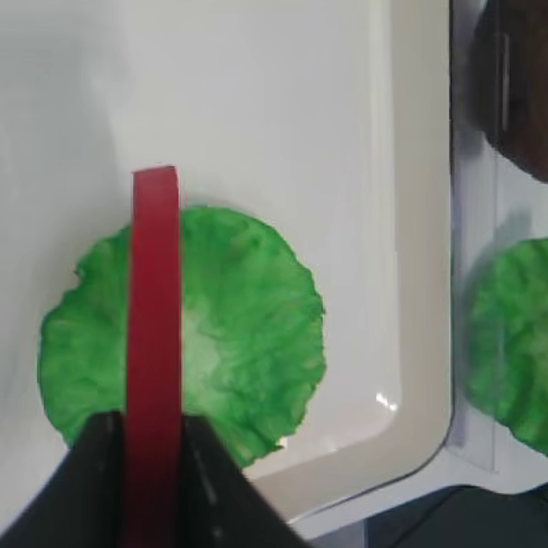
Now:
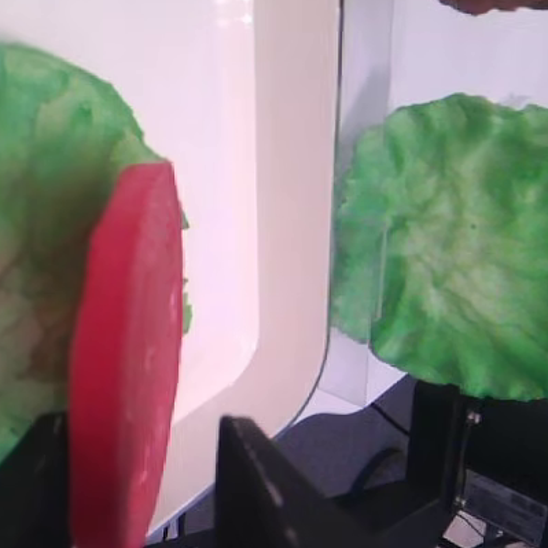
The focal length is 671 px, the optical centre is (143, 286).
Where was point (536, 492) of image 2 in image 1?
out of view
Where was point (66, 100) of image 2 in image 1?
[245, 235]
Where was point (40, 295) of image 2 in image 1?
[223, 339]
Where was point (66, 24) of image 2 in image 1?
[256, 190]
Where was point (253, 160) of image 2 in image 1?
[393, 271]
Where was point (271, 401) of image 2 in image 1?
[403, 451]
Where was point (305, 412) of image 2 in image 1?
[452, 478]
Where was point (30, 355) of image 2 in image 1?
[215, 373]
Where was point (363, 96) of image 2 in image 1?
[497, 229]
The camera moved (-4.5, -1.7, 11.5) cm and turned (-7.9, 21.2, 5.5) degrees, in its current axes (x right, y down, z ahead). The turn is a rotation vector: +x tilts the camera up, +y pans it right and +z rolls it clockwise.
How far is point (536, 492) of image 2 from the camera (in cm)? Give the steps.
Match in image 1: out of view, so can't triangulate
Depth by eye ≈ 39.9 cm
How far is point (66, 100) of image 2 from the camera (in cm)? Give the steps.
Match in image 1: (245, 235)
Lens distortion: small
With the camera's turn undone = (245, 235) rotated by (7.9, -21.2, -5.5) degrees = (-17, 140)
Parallax in x = -17 - 66 = -83 px
Pixels from centre = -17 - 143 = -160 px
Depth = (focal length · move right - pixels from centre · move ahead) / parallax = (671 · (-4.5) - (-160) · 11.5) / (-83) = (-3019.5 - (-1840)) / (-83) = -1179.5 / (-83) = 14.2 cm
